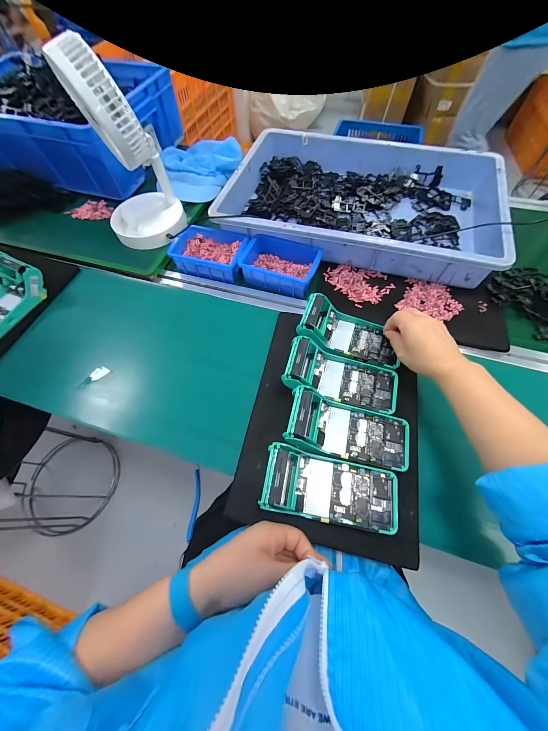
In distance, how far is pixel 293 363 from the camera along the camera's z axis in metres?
0.38

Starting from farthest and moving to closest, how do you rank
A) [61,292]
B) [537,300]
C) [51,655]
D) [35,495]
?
[35,495]
[61,292]
[537,300]
[51,655]

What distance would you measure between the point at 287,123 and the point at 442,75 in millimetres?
979

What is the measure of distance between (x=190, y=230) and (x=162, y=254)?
0.08 meters

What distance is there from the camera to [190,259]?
53.4cm

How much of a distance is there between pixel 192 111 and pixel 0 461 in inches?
49.30

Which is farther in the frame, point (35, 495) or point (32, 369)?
point (35, 495)

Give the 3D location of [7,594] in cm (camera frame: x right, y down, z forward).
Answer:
(-85.3, 73.3, 84.8)

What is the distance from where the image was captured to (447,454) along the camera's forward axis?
0.39 metres

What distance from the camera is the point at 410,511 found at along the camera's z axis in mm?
345

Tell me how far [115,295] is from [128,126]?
0.41 meters

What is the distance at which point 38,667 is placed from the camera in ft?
0.72

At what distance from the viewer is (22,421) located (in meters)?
0.59

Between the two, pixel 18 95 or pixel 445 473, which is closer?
pixel 445 473

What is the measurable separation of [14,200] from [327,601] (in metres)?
0.96

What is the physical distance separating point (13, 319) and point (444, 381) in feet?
2.37

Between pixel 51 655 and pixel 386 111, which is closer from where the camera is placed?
pixel 51 655

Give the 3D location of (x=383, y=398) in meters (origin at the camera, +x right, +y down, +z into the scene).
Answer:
(0.166, 0.050, 0.402)

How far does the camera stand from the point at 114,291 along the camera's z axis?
0.70 metres

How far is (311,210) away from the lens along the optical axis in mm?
596

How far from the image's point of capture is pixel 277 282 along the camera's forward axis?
0.51 meters

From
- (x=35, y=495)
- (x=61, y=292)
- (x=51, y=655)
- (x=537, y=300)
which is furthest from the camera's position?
(x=35, y=495)

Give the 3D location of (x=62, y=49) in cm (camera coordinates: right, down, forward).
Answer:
(-27.3, -40.7, 34.2)
